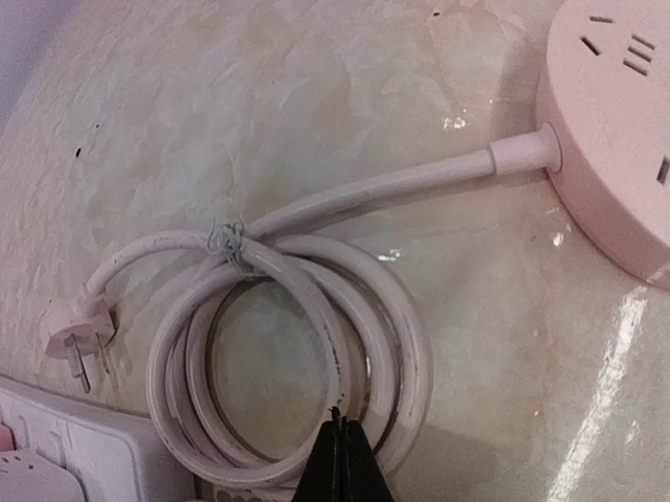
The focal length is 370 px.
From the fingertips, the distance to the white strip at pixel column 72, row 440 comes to 108 mm.
